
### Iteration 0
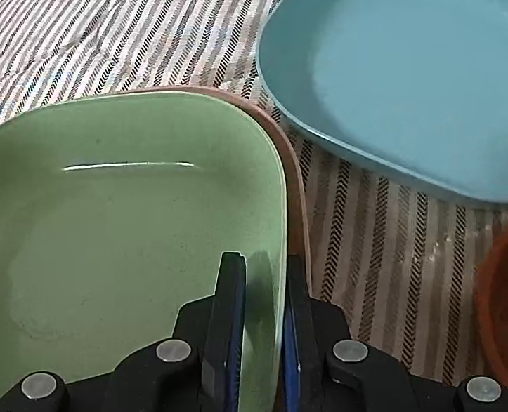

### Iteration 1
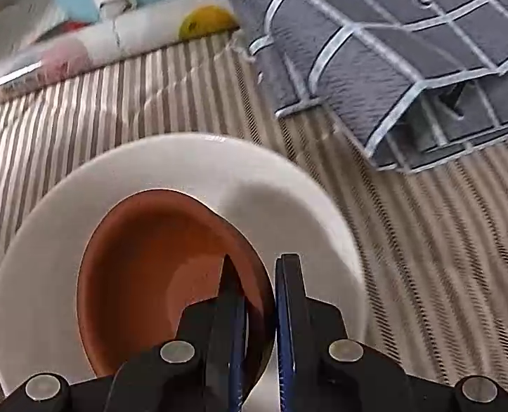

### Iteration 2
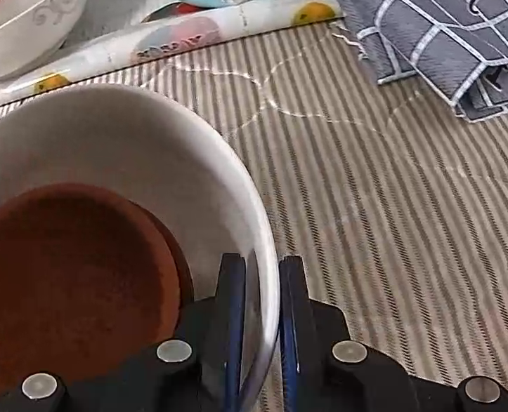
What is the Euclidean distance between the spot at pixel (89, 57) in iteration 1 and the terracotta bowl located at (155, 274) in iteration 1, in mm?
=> 198
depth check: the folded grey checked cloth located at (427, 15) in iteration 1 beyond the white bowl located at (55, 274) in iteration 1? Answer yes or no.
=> yes
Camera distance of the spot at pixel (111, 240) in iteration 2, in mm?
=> 123
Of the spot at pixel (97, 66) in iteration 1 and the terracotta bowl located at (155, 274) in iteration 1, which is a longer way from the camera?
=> spot at pixel (97, 66) in iteration 1
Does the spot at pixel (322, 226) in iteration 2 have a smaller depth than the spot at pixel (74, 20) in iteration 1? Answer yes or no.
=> yes
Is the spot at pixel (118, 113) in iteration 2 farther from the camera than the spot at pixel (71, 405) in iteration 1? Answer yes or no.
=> yes
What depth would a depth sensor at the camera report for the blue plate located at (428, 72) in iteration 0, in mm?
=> 177
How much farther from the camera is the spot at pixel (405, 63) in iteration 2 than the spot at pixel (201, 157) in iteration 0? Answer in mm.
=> 148
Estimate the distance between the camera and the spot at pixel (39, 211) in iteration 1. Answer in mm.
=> 146
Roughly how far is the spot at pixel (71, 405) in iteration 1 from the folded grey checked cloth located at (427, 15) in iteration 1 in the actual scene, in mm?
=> 233
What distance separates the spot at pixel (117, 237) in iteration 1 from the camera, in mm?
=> 128
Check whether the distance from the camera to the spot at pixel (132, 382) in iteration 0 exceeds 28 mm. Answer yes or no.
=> yes
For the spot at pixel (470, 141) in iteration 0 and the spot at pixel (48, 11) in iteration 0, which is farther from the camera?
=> spot at pixel (48, 11) in iteration 0
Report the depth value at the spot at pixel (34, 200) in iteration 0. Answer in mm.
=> 166
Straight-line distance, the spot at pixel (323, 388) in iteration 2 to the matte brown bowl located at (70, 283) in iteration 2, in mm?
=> 81
